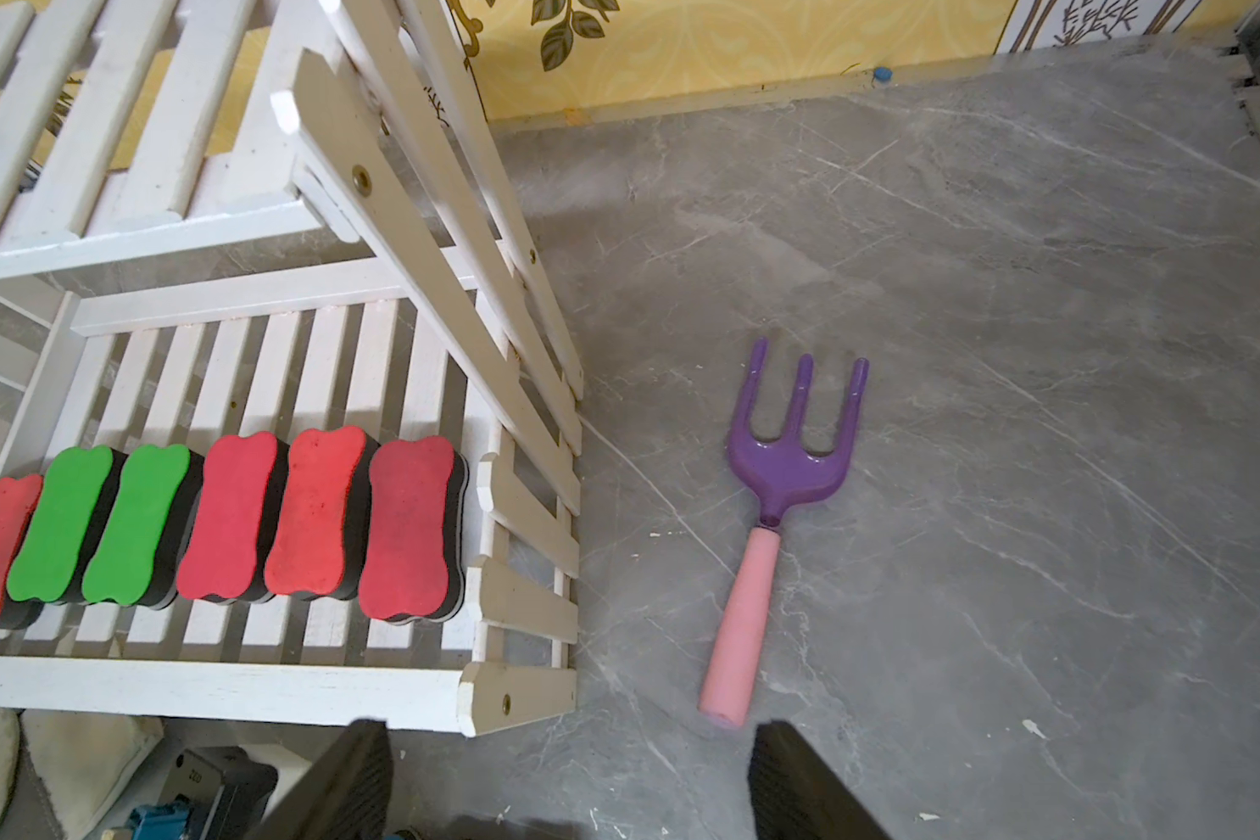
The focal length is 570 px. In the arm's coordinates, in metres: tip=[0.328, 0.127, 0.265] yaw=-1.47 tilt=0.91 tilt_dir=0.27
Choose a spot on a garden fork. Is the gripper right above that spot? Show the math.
Garden fork: pixel (776, 476)
Going straight down, the gripper lands at: (659, 721)
Offset right in the image ≈ 0.080 m
Offset up in the image ≈ 0.128 m
Image right, in the arm's axes = (cos(yaw), sin(yaw)) = (cos(-1.47), sin(-1.47)) = (0.101, -0.995)
Image up, in the arm's axes = (-sin(yaw), cos(yaw)) = (0.995, 0.101)
Move = offset right × image right + offset up × image up = 0.080 × (0.101, -0.995) + 0.128 × (0.995, 0.101) = (0.135, -0.067) m
Goal = tip + move = (0.328, 0.127) + (0.135, -0.067) = (0.463, 0.060) m
Length of the move = √(0.135² + (-0.067)²) = 0.151 m
Lined up (within 0.02 m)? 0.151 ≥ 0.02, so no
